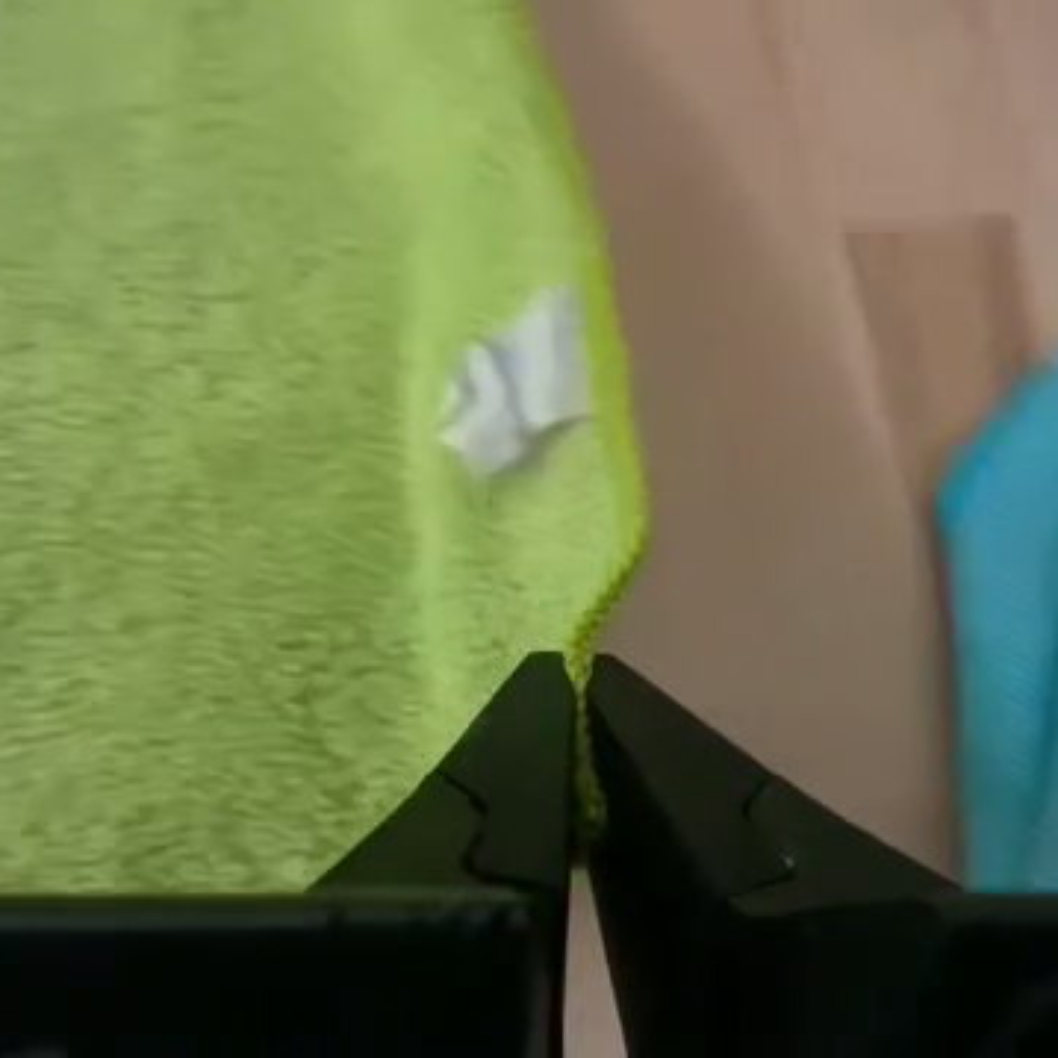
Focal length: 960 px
grip width for the white tag:
1.0 inches
